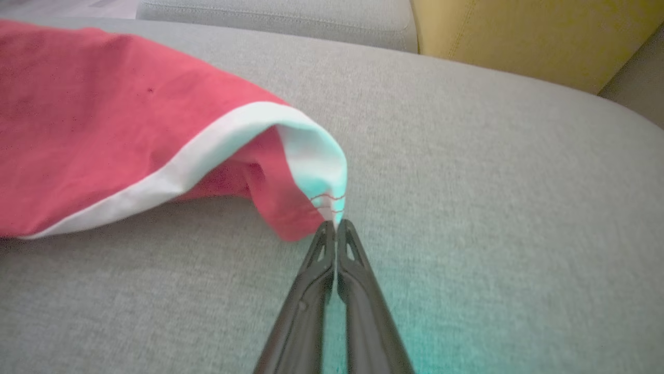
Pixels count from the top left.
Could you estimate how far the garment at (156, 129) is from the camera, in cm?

about 10.0 cm

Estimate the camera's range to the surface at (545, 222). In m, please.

about 0.148 m

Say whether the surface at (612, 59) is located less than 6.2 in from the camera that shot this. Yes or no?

no

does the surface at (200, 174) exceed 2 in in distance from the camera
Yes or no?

yes

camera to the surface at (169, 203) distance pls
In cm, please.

about 13.3 cm

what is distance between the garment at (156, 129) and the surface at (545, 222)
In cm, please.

about 20.6 cm

